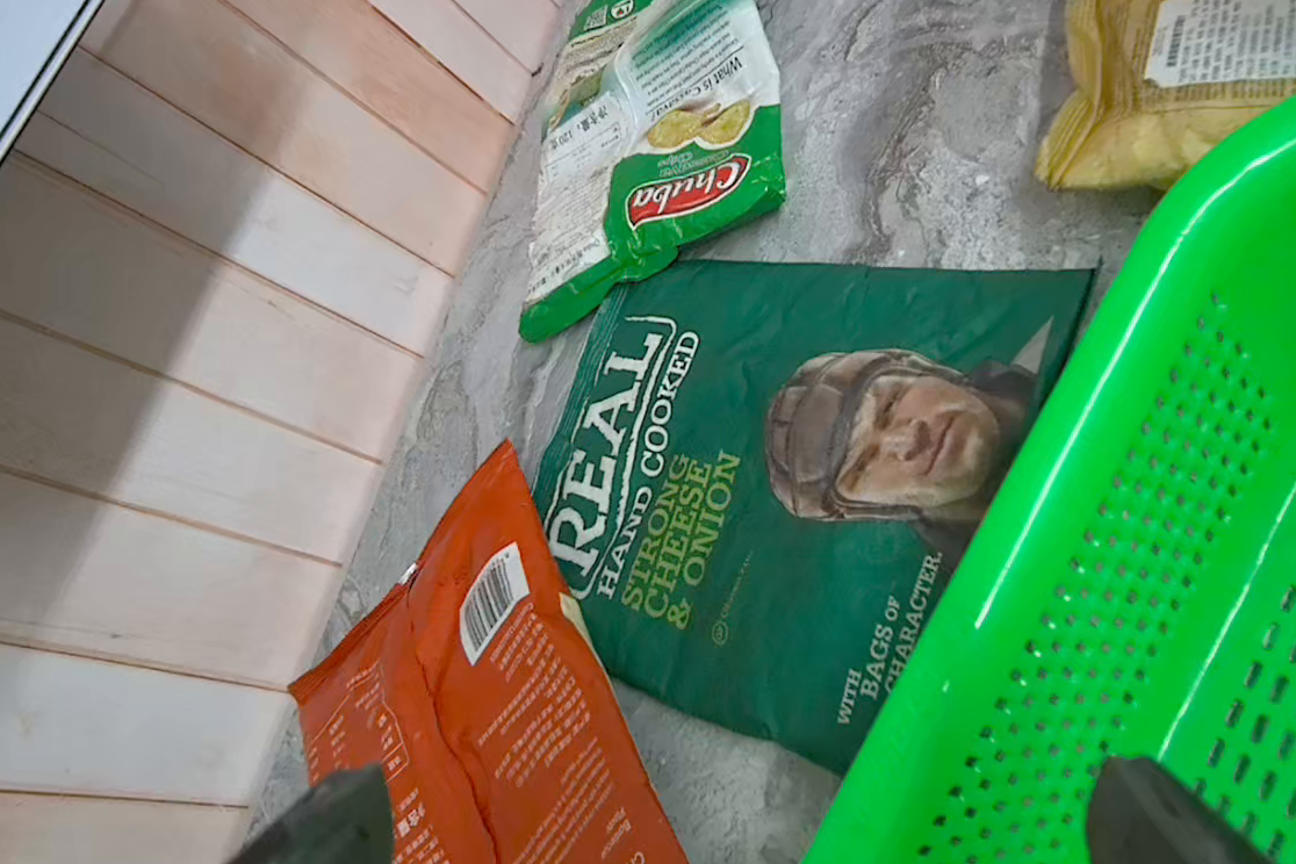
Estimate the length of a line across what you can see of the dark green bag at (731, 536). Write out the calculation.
Real size ≈ 19.1 cm
Endpoints: (653, 694), (865, 268)
Size in pixels = √((865 - 653)² + (694 - 268)²) = 476 px
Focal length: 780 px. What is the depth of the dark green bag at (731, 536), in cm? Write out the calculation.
Depth = focal length × real size / size in pixels = 780 × 19.1 / 476 = 31.3 cm
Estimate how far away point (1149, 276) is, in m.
0.186
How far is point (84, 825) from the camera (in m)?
0.411
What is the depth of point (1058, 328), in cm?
28.6
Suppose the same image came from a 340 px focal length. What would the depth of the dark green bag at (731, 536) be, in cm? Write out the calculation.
Depth = focal length × real size / size in pixels = 340 × 19.1 / 476 = 13.6 cm
